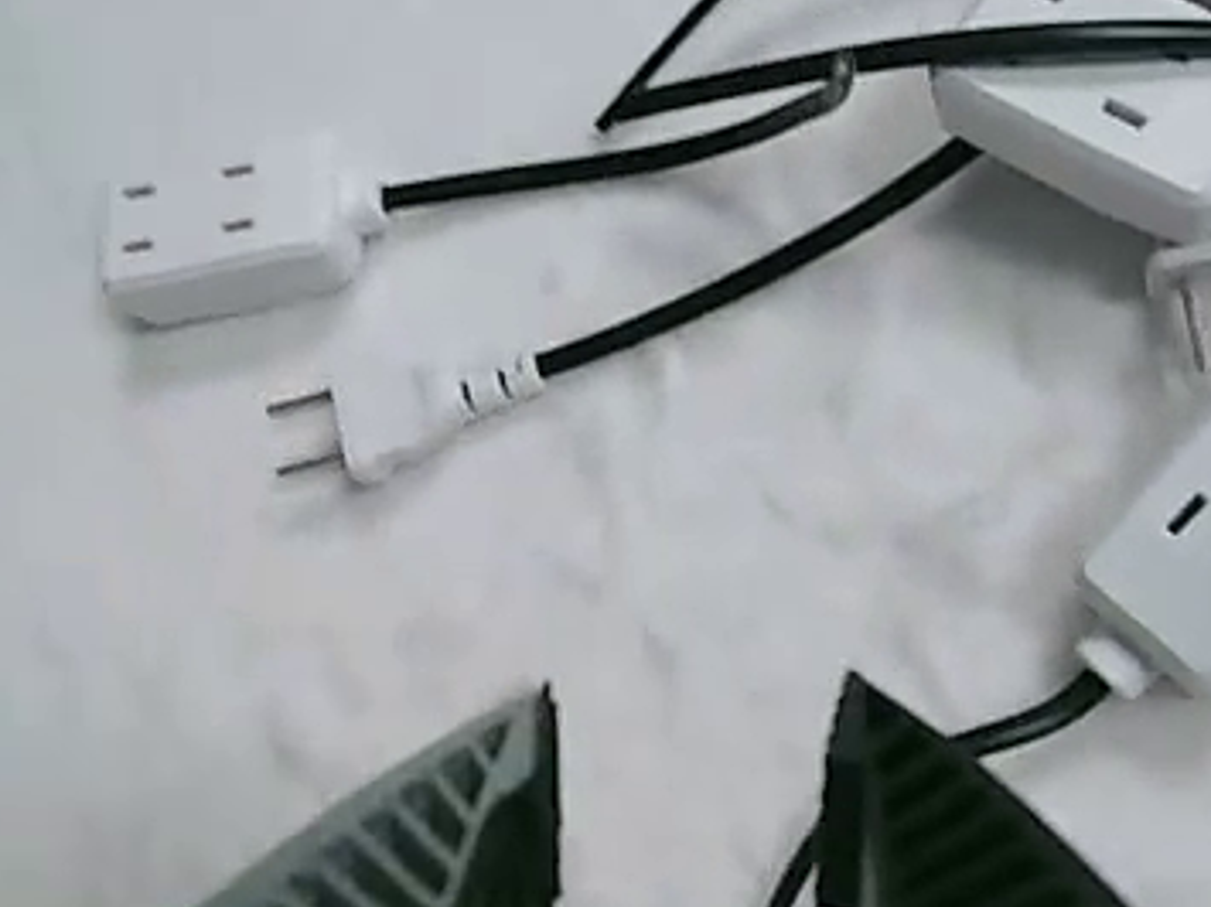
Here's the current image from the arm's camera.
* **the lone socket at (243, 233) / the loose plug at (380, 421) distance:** 46 millimeters
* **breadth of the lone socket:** 28 millimeters
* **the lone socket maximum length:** 55 millimeters
